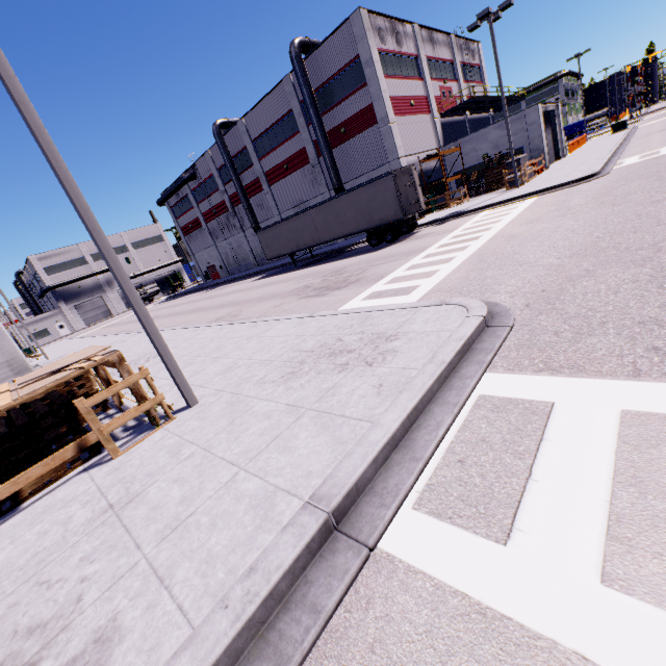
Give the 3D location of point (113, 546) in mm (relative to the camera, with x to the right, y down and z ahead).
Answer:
(-2433, 2376, 3699)

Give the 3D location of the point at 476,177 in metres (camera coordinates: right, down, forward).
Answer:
(12.71, -13.82, 29.58)

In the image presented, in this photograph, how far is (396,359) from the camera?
546 cm

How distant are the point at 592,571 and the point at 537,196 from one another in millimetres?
20162

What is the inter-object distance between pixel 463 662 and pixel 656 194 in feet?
44.8

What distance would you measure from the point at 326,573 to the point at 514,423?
246 centimetres

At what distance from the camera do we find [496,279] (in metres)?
8.12

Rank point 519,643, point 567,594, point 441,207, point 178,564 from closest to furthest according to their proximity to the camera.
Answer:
point 519,643, point 567,594, point 178,564, point 441,207

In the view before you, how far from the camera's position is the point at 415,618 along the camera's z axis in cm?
233

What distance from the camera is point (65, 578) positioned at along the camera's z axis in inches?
138

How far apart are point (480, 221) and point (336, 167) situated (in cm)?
1639

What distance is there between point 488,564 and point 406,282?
360 inches

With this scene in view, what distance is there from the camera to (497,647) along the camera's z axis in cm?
204

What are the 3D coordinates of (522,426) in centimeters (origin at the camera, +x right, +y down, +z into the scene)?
(205, 100, 359)

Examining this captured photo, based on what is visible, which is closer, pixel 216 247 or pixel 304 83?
pixel 304 83

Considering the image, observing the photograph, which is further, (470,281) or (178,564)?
(470,281)

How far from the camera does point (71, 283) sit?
6347cm

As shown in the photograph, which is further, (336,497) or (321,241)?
(321,241)

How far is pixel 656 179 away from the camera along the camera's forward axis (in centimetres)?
1188

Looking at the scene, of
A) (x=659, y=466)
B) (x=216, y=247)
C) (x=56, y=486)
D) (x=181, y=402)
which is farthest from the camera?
(x=216, y=247)

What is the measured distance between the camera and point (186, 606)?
273cm

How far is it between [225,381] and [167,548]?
4.25m

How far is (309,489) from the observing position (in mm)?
3451
